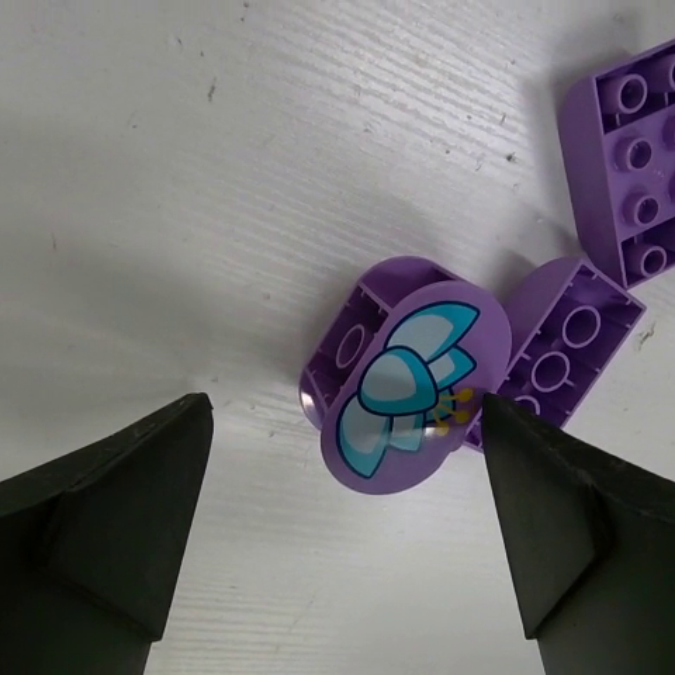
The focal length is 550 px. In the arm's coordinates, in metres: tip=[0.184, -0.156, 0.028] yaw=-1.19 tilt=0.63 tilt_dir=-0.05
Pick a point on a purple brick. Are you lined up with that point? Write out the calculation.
Purple brick: at (630, 123)
Spot straight below the gripper: (342, 405)
Error right in the picture ≈ 0.081 m
Error up in the picture ≈ 0.072 m
Picture right, in the arm's axes = (cos(yaw), sin(yaw)) = (cos(-1.19), sin(-1.19)) = (0.372, -0.928)
Picture up, in the arm's axes = (-sin(yaw), cos(yaw)) = (0.928, 0.372)
Move = error right × picture right + error up × picture up = 0.081 × (0.372, -0.928) + 0.072 × (0.928, 0.372) = (0.097, -0.048) m
Target = tip + move = (0.184, -0.156) + (0.097, -0.048) = (0.281, -0.204) m
Length of the move = √(0.097² + (-0.048)²) = 0.108 m
Lined up (within 0.02 m)? 0.108 ≥ 0.02, so no
